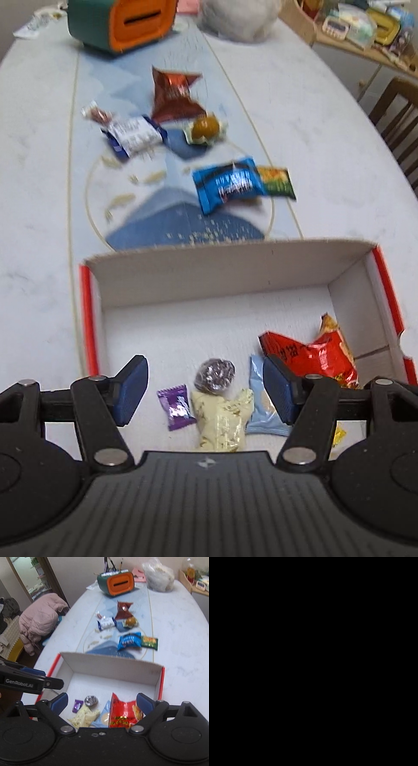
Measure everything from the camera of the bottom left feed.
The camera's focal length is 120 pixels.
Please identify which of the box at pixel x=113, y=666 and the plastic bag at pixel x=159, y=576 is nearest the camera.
The box

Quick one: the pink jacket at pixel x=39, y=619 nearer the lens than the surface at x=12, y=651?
Yes

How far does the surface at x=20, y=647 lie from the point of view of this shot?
159.1 cm

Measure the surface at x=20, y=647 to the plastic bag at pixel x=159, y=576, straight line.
202.1 cm

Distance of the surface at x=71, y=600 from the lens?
130.3 cm

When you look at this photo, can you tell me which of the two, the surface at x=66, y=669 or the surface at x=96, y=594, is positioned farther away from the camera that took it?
The surface at x=96, y=594

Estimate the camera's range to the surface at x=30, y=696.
39.3 cm

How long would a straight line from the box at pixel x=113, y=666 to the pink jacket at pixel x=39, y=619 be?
95.8 cm

